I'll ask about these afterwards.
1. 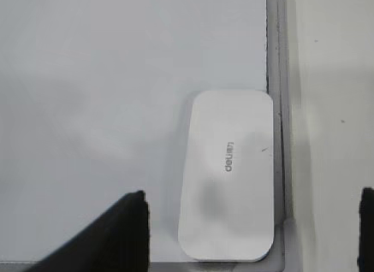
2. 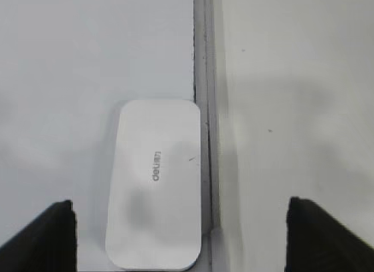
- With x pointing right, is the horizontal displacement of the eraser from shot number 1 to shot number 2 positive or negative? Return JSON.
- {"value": "negative"}
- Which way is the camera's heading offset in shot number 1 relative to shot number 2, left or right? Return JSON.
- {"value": "left"}
